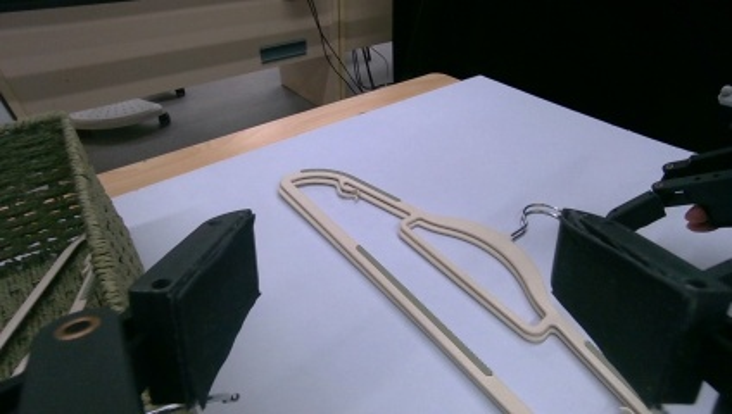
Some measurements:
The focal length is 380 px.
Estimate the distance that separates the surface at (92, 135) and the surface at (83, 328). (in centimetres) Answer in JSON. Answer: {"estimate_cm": 204.3}
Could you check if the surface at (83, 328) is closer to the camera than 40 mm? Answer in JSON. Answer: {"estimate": false}
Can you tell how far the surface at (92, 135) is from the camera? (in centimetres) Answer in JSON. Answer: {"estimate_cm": 168.6}
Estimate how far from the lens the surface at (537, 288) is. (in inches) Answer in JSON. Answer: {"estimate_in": 12.1}
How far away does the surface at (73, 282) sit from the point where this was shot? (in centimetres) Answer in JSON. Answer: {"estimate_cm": 30.0}
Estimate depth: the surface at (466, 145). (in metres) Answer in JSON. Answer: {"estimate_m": 0.494}
